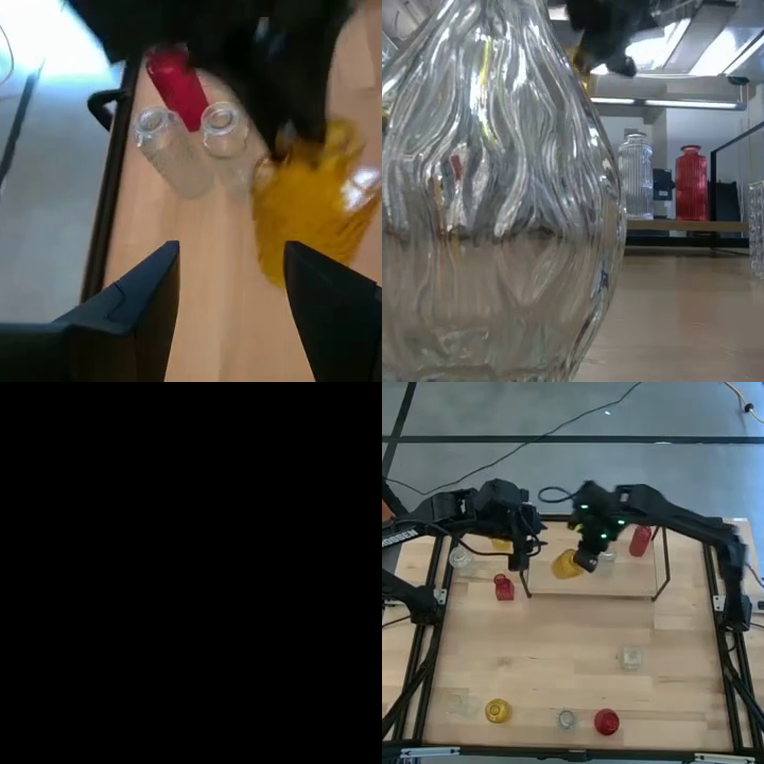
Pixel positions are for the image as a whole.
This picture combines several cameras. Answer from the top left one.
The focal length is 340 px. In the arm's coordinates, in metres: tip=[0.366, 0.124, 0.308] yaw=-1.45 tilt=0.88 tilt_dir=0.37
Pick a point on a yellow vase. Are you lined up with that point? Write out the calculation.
Yellow vase: at (313, 202)
Where the gripper would land if it went straight down: (294, 341)
Gap right in the picture: about 0.031 m
Gap up in the picture: about 0.042 m
Picture right, in the arm's axes = (cos(yaw), sin(yaw)) = (cos(-1.45), sin(-1.45)) = (0.121, -0.993)
Picture up, in the arm's axes = (-sin(yaw), cos(yaw)) = (0.993, 0.121)
Move = gap right * picture right + gap up * picture up = 0.031 * (0.121, -0.993) + 0.042 * (0.993, 0.121) = (0.045, -0.026) m
Target = tip + move = (0.366, 0.124) + (0.045, -0.026) = (0.411, 0.098) m
Distance to move = sqrt(0.045^2 + (-0.026)^2) = 0.052 m
Lined up (within 0.02 m)? 0.052 >= 0.02, so no
